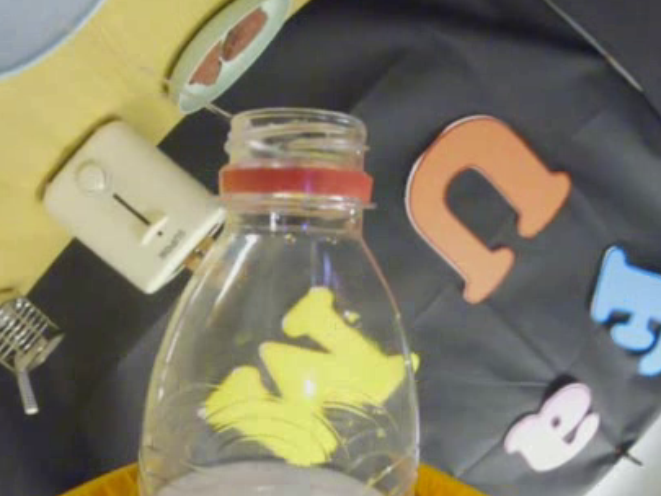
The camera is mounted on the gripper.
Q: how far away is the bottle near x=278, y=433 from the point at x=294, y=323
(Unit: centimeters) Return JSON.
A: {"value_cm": 2}
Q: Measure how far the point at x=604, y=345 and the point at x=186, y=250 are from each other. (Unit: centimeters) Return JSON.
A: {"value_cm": 102}
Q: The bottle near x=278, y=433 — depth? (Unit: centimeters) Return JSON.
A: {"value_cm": 9}
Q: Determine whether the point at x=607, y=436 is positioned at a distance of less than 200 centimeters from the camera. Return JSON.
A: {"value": true}
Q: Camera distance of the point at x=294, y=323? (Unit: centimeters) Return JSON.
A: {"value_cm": 10}
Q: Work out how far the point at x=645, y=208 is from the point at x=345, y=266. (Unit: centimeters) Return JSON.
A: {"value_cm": 120}
